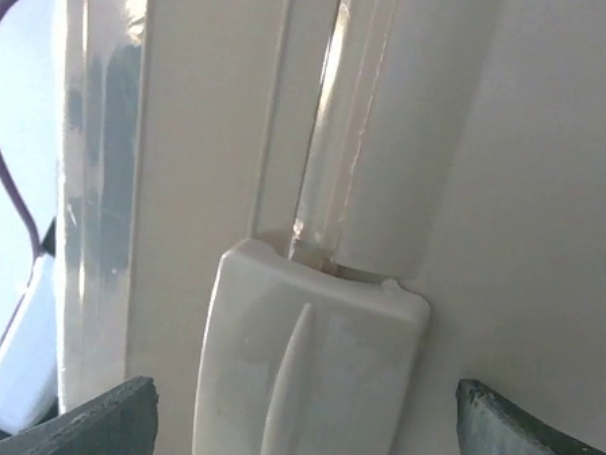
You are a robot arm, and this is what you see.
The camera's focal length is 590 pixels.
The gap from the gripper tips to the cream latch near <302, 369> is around 15 millimetres.
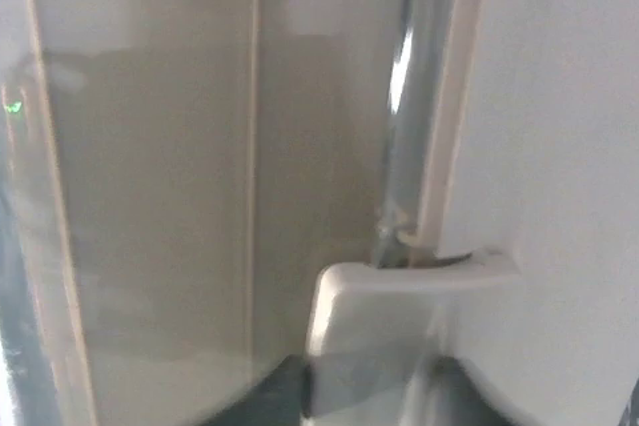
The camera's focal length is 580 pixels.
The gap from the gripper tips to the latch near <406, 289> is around 38 millimetres.
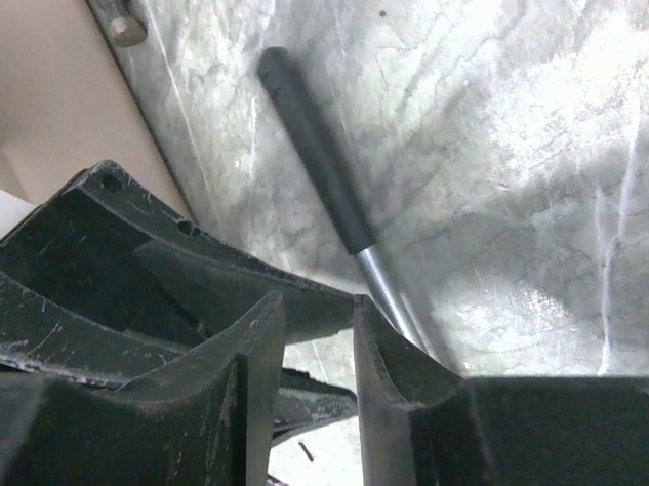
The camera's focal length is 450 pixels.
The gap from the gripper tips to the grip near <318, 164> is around 54 millimetres.
